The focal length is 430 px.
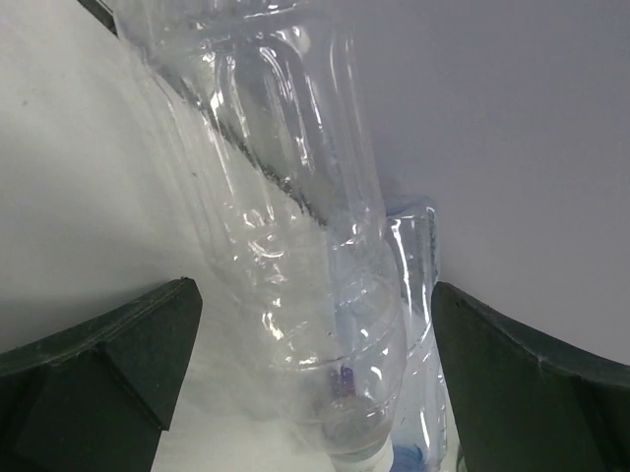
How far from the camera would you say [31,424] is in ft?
0.225

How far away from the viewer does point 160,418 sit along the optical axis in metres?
0.119

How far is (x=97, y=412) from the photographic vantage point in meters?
0.087

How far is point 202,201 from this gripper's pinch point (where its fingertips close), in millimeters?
54

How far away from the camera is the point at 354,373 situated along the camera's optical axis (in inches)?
8.22

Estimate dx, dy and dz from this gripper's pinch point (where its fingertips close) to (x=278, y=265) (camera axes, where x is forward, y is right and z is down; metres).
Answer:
(0.043, -0.016, -0.005)

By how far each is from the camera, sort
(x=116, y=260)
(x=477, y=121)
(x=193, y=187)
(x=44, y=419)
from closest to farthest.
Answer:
(x=44, y=419)
(x=116, y=260)
(x=193, y=187)
(x=477, y=121)

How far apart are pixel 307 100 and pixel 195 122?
0.050 metres

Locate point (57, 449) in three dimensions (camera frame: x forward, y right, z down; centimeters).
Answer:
(7.5, -4.5, 3.8)

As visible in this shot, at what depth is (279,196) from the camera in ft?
0.623

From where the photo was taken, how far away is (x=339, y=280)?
0.679 ft

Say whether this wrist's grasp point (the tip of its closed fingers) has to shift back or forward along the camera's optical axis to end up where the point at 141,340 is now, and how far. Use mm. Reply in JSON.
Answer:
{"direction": "back", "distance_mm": 43}

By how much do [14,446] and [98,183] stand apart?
0.084 metres

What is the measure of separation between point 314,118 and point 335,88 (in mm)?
15

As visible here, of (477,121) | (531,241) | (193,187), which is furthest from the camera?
(531,241)

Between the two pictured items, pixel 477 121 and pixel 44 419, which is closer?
pixel 44 419

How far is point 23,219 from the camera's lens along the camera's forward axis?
0.378 ft

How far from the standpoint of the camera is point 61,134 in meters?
0.122

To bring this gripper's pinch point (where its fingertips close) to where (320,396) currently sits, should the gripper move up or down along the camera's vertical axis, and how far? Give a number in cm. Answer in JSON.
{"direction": "down", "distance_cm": 6.0}

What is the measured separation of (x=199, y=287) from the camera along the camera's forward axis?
16.4cm

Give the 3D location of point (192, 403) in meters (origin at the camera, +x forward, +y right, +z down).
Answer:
(0.163, -0.047, 0.064)

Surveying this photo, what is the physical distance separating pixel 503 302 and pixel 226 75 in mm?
266

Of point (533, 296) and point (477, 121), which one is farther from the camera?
point (533, 296)

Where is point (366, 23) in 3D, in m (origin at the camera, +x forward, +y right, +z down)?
(0.165, 0.020, -0.082)

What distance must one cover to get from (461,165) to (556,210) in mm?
66

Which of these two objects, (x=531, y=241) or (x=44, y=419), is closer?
(x=44, y=419)

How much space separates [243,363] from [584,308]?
27.0 centimetres
